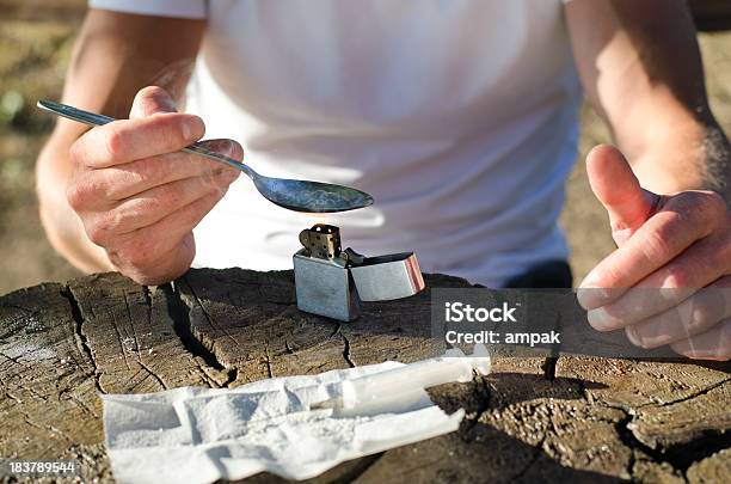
The depth at the surface at [380, 409] is 31.0 inches.
For the surface at [364, 148] versus the metal spoon, the deeper object is the surface at [364, 148].
Between the surface at [509, 40] and the spoon handle, the one more in the foreground is the spoon handle.
distance from the spoon handle seen at [106, 120] to the silver lighter seen at [348, 275] is roughly 6.5 inches
Between the open lighter lid seen at [387, 277] and the metal spoon seen at [264, 184], the distance is 3.5 inches.
The distance between the camera and the open lighter lid comes out to 34.6 inches.
A string stretched from the surface at [509, 40] to the surface at [380, 409] would measure 16.5 inches.
